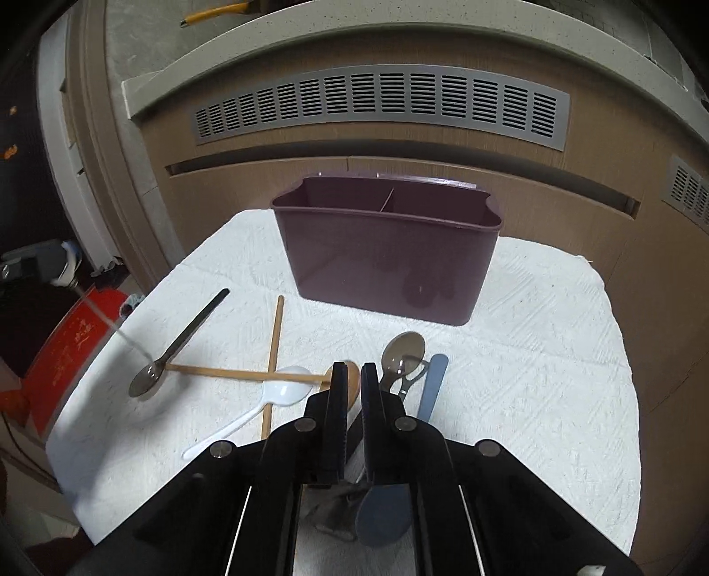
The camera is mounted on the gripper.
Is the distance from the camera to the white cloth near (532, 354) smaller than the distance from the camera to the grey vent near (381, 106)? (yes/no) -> Yes.
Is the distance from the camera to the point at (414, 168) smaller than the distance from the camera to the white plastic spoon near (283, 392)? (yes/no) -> No.
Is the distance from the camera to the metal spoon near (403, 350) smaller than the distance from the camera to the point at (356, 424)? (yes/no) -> No.
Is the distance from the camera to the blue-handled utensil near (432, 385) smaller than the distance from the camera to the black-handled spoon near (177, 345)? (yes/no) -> Yes.
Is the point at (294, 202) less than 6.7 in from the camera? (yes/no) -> No.
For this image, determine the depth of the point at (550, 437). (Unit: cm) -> 15.0
